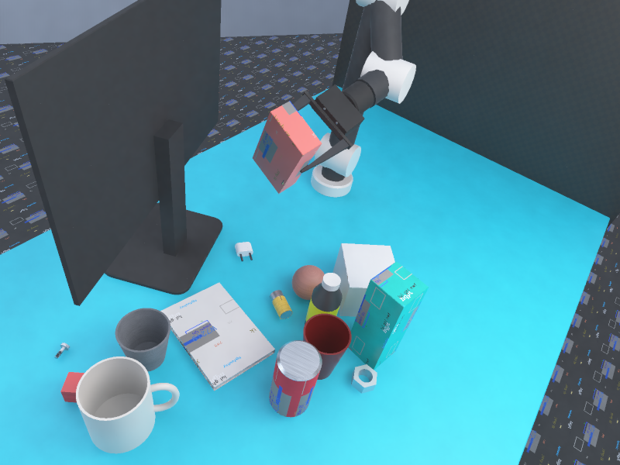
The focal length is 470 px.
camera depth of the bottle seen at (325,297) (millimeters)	774
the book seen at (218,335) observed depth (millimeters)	800
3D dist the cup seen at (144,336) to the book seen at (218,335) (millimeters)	120
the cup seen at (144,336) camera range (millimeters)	771
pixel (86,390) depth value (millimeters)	634
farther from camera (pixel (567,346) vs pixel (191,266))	pixel (567,346)
